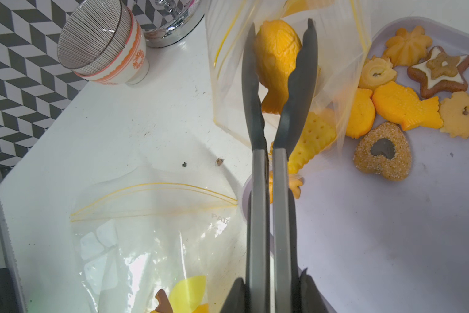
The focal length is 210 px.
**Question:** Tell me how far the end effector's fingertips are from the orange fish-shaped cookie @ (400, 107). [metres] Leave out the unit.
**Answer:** 0.193

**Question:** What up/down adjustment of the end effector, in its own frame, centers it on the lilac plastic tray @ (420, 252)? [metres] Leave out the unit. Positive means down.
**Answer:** 0.045

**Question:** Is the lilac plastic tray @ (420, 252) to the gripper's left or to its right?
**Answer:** right

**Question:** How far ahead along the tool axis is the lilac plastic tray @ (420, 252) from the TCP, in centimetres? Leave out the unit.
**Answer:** 6.2

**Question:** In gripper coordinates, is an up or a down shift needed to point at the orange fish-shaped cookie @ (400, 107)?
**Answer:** up

